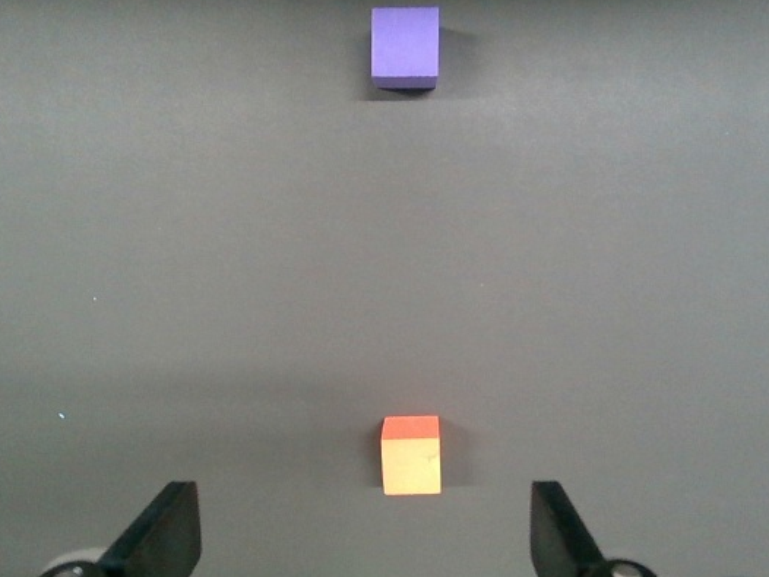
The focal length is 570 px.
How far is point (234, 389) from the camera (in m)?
0.645
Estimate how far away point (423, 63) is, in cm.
52.3
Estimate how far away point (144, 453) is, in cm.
66.5
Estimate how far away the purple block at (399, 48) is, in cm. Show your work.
Real span ≈ 6.1 cm
Endpoints: (372, 48), (437, 48)
Span in pixels = 437 − 372 = 65 px
Depth = focal length × real span / span in pixels = 570 × 6.1 / 65 = 53.5 cm
